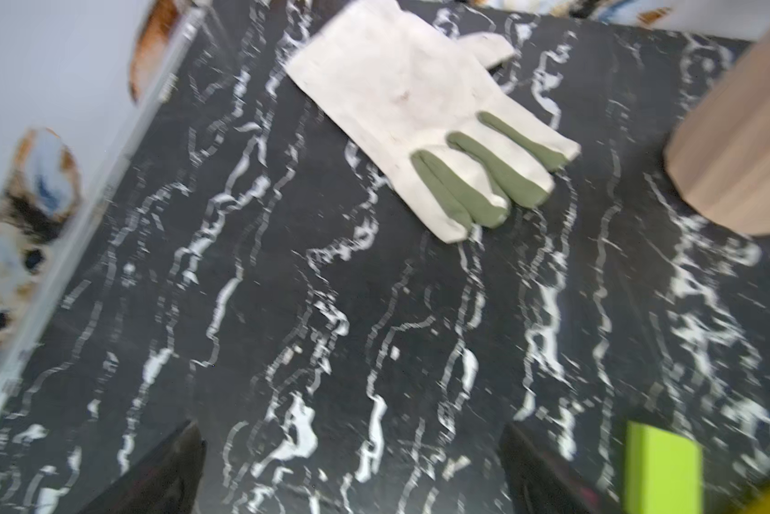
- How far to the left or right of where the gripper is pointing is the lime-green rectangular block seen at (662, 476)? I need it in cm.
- About 18.5 centimetres right, I think.
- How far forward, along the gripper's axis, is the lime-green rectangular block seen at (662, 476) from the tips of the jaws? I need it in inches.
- Looks like 1.9 inches.
